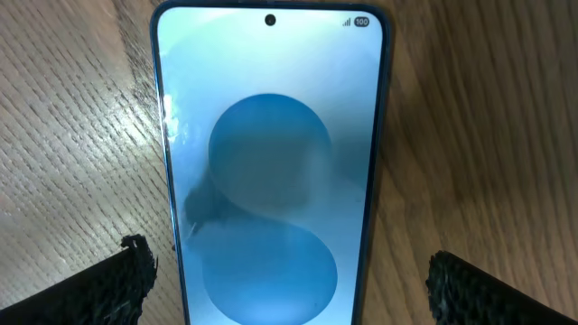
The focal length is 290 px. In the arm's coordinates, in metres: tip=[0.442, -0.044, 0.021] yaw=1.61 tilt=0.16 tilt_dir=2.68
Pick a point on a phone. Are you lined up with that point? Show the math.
Phone: at (272, 68)
Spot straight below the gripper: (284, 234)
Gap right in the picture ≈ -0.005 m
Gap up in the picture ≈ 0.061 m
Picture right, in the arm's axes = (cos(yaw), sin(yaw)) = (cos(1.61), sin(1.61)) = (-0.039, 0.999)
Picture up, in the arm's axes = (-sin(yaw), cos(yaw)) = (-0.999, -0.039)
Move = gap right · picture right + gap up · picture up = -0.005 · (-0.039, 0.999) + 0.061 · (-0.999, -0.039) = (-0.061, -0.007) m
Goal = tip + move = (0.442, -0.044) + (-0.061, -0.007) = (0.381, -0.051) m
Length of the move = √((-0.061)² + (-0.007)²) = 0.061 m
Lined up (within 0.02 m)? 0.061 ≥ 0.02, so no
